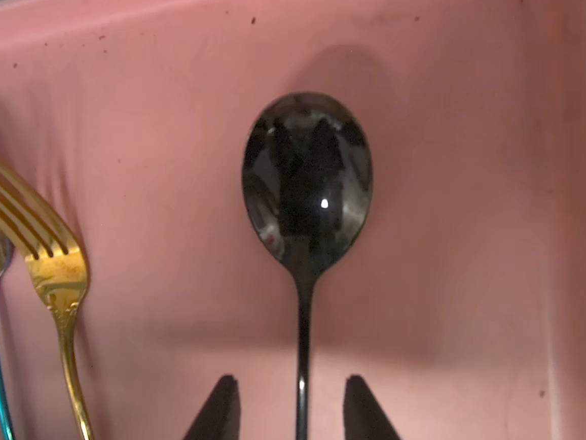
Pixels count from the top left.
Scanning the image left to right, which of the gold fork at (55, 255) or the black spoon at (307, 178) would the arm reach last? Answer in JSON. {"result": "the black spoon"}
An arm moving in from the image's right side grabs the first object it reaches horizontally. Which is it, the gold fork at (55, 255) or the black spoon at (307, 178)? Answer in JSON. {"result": "the black spoon"}
